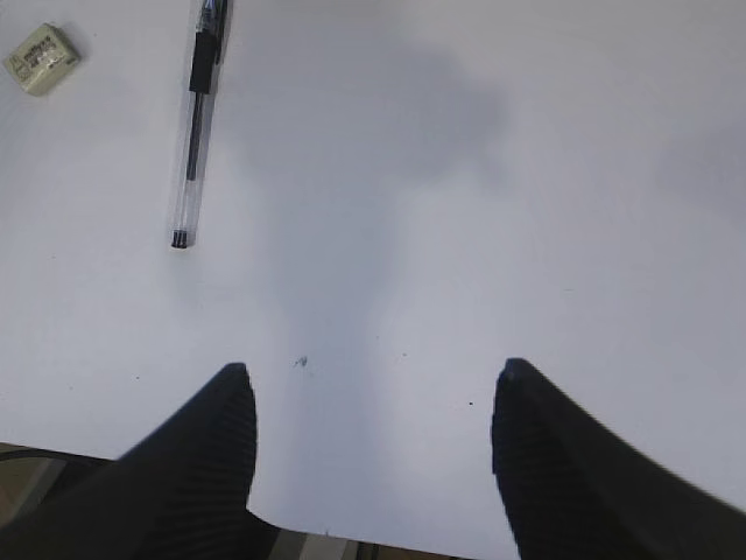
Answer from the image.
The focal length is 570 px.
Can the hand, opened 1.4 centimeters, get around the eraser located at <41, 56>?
no
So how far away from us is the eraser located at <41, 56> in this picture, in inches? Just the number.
11.8
